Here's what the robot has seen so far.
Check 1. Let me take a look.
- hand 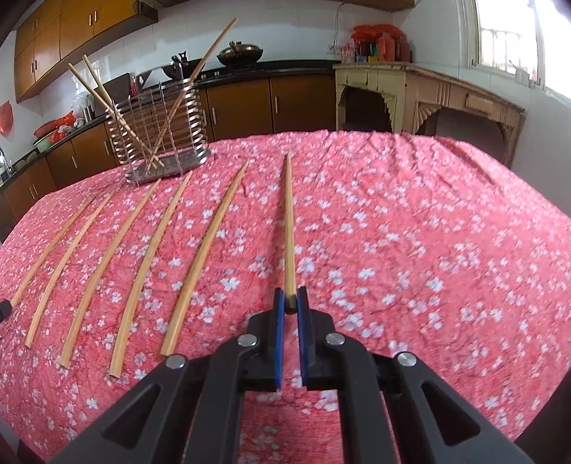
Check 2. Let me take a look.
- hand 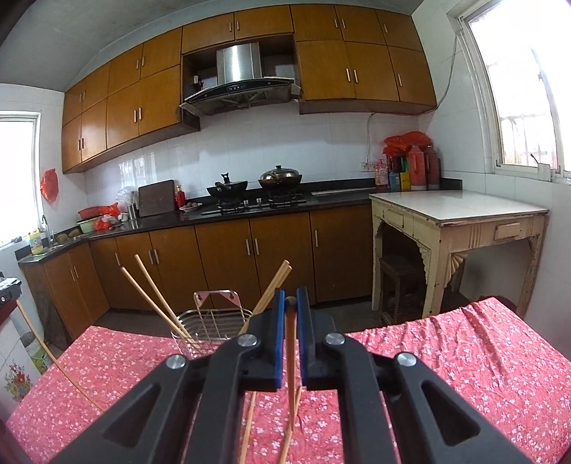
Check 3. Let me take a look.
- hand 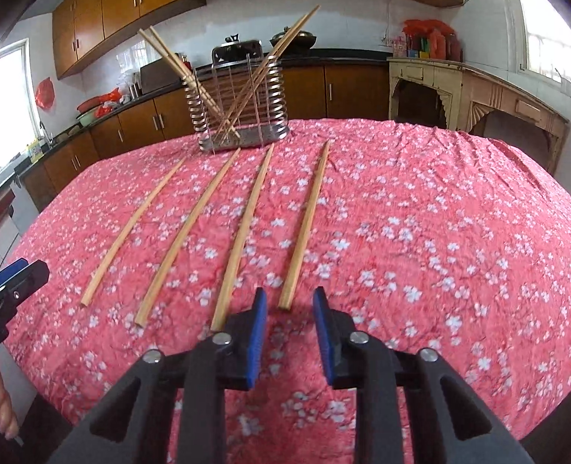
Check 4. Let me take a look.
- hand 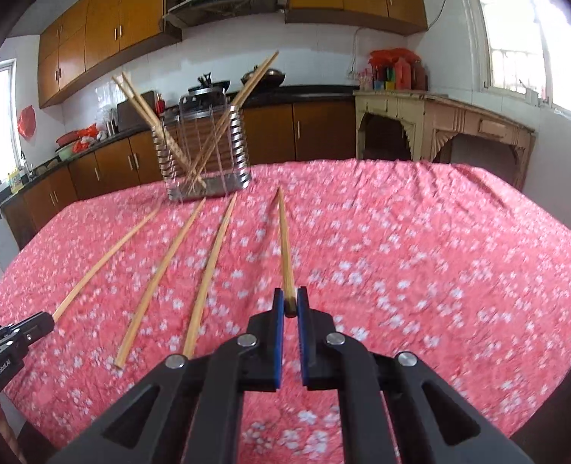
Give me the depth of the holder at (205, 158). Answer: 0.327m
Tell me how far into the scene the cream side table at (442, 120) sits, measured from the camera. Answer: 0.595m
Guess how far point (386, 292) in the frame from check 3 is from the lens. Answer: 0.129m
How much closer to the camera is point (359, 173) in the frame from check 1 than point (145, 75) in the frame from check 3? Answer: 1.187m
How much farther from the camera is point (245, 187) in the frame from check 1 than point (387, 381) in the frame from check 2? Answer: 0.194m
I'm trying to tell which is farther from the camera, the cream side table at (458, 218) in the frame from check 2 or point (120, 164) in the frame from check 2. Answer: point (120, 164) in the frame from check 2
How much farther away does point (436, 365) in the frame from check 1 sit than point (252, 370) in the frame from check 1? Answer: 0.030m
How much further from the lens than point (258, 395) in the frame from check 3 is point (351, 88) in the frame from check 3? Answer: 1.076m
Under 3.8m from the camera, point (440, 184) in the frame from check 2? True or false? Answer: true
